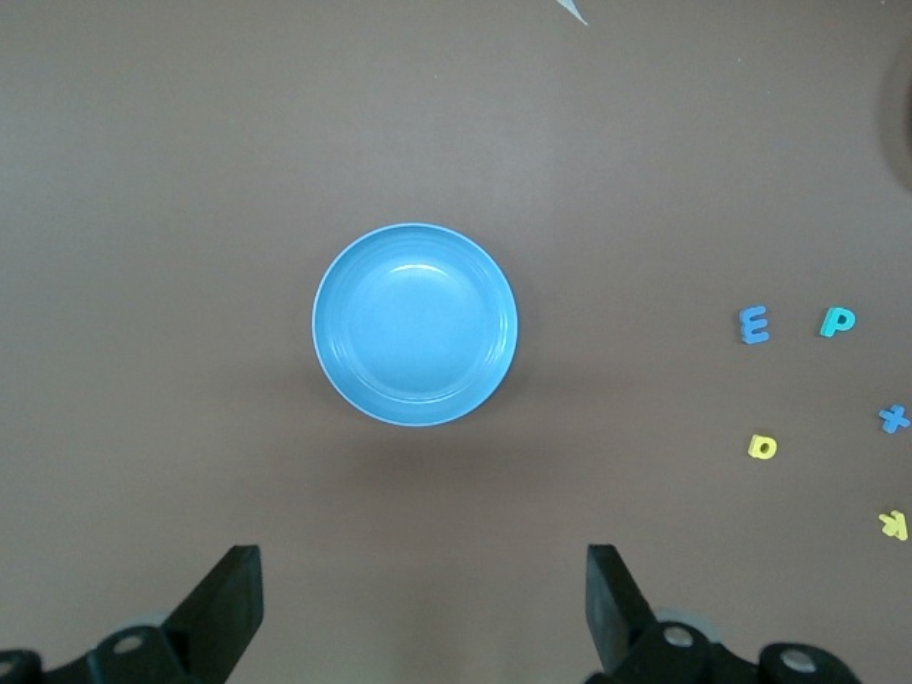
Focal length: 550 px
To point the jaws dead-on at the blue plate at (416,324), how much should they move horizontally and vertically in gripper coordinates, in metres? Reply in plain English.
Aligning the claw with the blue plate at (416,324) in gripper coordinates takes 0.034 metres to the left and 0.052 metres up.
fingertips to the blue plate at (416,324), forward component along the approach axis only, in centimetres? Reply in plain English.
Ignoring sideways offset, the blue plate at (416,324) is ahead of the fingertips along the gripper's pointing direction by 39.1 centimetres.
